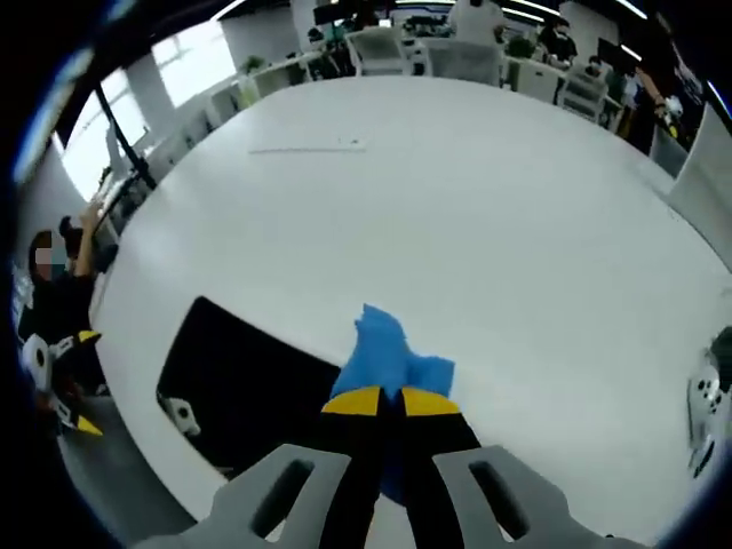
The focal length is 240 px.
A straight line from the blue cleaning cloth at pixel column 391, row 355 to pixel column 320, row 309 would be 12.4 centimeters long.
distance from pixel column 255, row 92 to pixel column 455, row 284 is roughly 401.1 centimeters
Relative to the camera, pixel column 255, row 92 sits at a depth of 239.3 centimeters.
